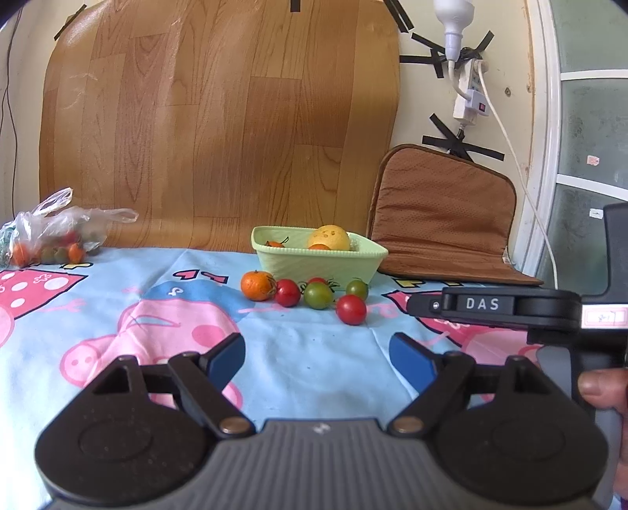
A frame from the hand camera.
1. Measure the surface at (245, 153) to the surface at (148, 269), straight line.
257 mm.
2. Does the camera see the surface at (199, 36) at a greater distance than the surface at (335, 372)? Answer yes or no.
Yes.
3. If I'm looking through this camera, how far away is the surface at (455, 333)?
280 mm.
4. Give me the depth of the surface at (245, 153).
471 mm.
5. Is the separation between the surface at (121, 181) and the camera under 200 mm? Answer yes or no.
No.
